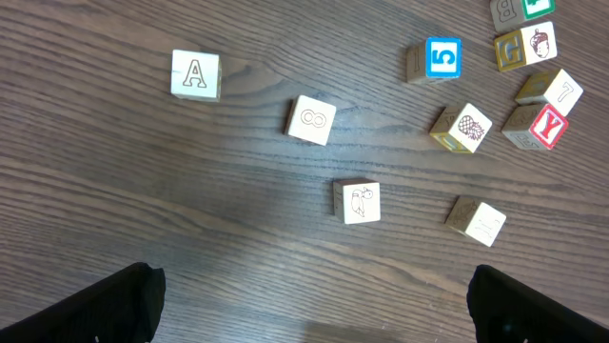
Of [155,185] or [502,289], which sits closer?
[502,289]

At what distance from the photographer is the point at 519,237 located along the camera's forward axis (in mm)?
305

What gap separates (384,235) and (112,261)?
0.740 feet

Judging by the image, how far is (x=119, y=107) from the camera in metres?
0.23

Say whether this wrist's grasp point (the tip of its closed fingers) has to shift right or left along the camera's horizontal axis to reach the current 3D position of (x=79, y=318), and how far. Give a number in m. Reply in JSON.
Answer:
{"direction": "left", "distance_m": 0.050}

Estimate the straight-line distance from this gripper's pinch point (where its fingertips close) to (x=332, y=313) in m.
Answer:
0.21

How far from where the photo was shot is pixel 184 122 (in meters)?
0.24

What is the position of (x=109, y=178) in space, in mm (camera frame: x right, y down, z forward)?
(-148, 5, 233)

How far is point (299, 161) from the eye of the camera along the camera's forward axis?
0.26 meters

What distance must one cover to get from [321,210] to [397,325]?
13.6cm

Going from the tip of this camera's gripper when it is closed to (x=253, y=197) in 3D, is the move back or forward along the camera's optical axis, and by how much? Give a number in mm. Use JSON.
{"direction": "forward", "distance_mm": 159}

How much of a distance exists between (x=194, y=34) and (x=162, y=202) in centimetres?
13.1

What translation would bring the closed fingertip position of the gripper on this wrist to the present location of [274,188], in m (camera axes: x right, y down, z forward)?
(-0.025, -0.021, 0.161)

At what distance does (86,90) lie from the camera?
224mm

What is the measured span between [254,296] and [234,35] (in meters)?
0.21

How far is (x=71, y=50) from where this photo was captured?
0.722ft

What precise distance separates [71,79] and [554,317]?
0.29 meters

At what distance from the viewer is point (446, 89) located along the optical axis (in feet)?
0.91

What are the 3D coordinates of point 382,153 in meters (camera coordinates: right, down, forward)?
(0.067, -0.016, 0.271)

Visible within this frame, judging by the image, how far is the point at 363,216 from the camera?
0.792 ft

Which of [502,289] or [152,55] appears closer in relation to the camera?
[502,289]

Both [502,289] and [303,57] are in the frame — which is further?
[303,57]

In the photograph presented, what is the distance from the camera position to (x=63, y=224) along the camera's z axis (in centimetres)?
23.0

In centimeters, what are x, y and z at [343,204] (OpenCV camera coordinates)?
(2.9, 2.5, 24.0)

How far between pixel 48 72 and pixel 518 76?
39.1cm
